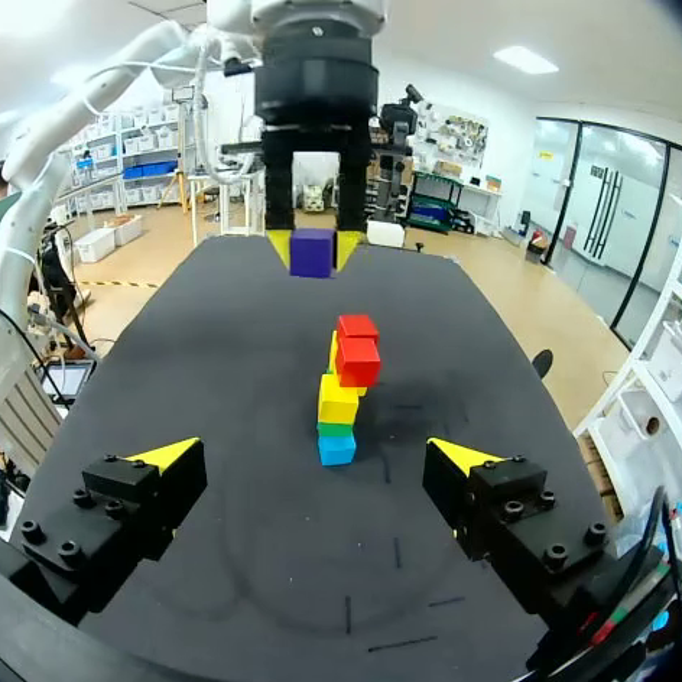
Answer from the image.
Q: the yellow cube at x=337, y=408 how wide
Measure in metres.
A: 0.031 metres
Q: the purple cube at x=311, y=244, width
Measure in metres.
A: 0.030 metres
